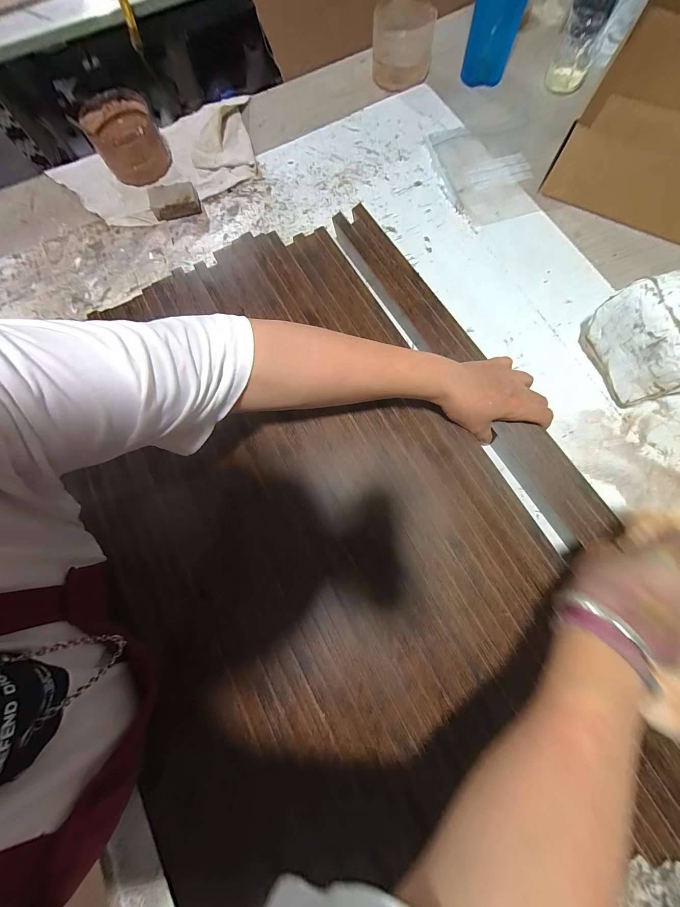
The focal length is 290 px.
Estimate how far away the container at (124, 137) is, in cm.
48.7
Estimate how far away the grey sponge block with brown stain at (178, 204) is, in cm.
47.1
